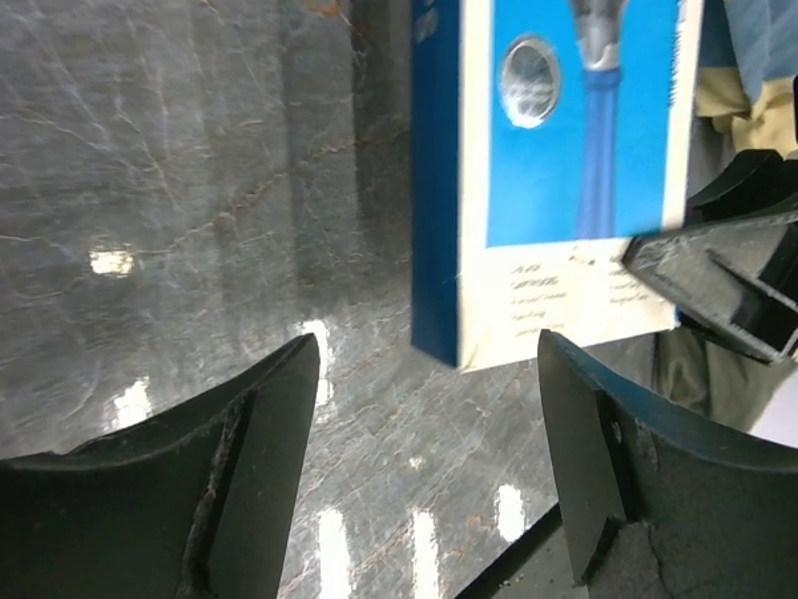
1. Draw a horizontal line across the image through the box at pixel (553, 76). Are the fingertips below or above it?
below
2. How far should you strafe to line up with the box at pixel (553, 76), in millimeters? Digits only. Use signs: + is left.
-42
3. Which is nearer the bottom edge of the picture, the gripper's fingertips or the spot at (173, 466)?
the spot at (173, 466)
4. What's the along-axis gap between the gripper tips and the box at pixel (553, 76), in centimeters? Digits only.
8.0
